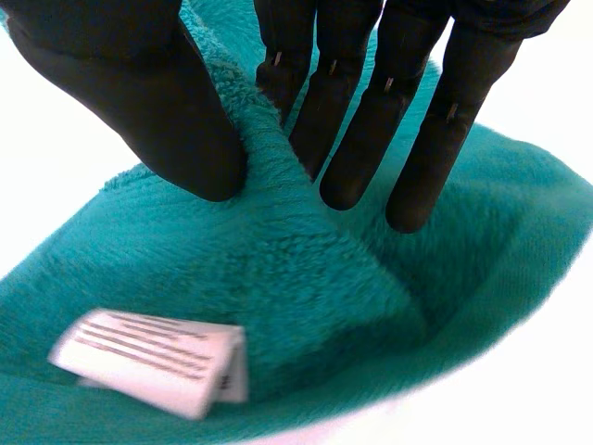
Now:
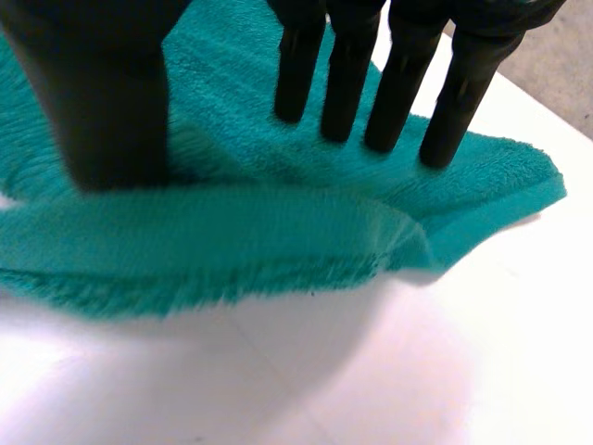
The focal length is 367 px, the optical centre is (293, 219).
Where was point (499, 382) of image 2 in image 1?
[571, 308]
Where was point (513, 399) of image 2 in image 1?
[581, 319]
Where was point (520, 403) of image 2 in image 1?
[585, 323]
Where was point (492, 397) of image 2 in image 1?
[564, 317]
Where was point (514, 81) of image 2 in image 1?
out of view
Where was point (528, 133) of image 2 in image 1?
out of view
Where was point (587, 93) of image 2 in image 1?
out of view
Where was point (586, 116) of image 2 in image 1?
out of view
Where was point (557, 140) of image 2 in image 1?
out of view
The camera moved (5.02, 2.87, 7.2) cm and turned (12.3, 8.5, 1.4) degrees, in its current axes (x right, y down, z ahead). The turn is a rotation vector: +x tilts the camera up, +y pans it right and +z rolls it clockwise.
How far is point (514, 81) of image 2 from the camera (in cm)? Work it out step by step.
In image 1: out of view, so can't triangulate
Depth by eye ≈ 51.2 cm
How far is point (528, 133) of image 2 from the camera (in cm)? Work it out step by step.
In image 1: out of view, so can't triangulate
Depth by eye ≈ 39.5 cm
